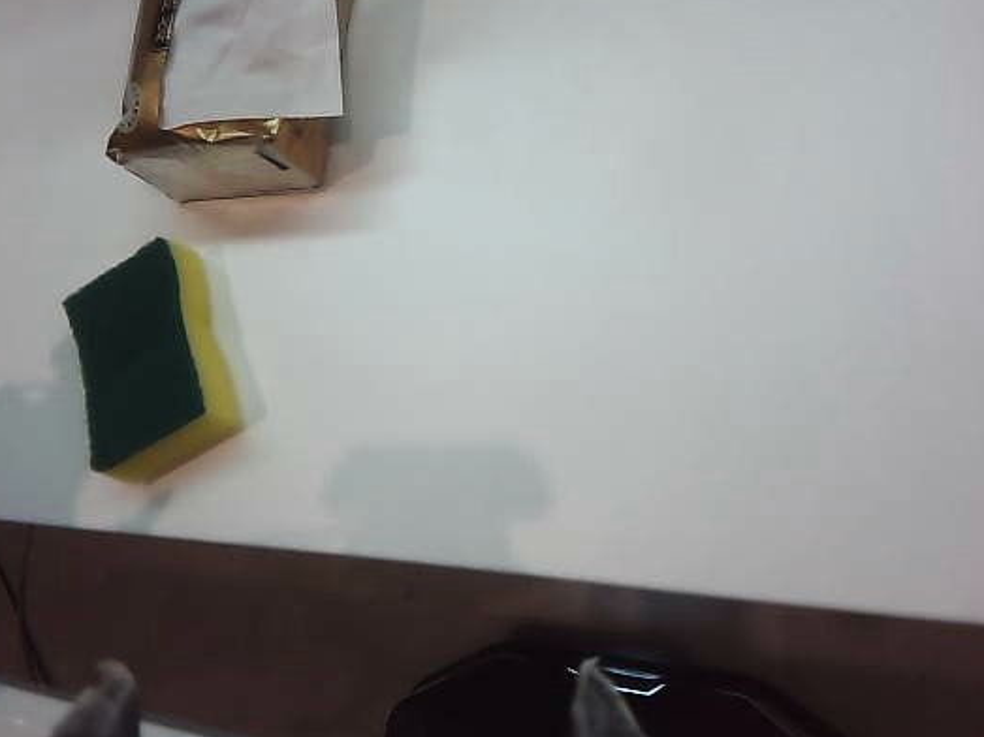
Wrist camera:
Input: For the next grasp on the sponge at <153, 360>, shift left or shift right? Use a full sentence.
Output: The sponge at <153, 360> is positioned to the gripper's left.
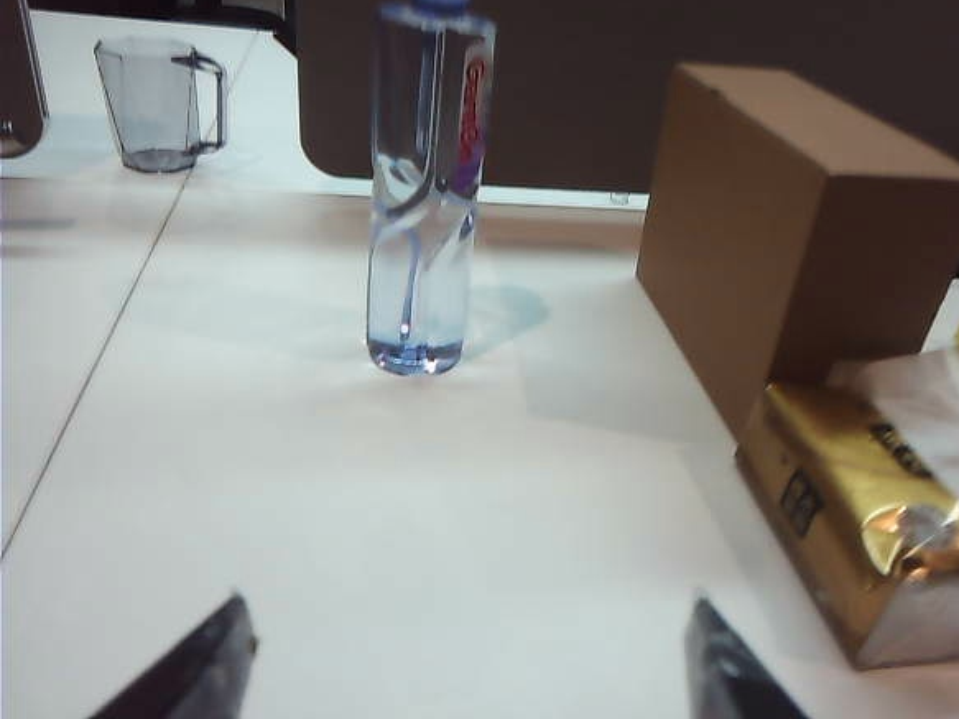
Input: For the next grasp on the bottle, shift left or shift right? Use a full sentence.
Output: The bottle is positioned to the gripper's left.
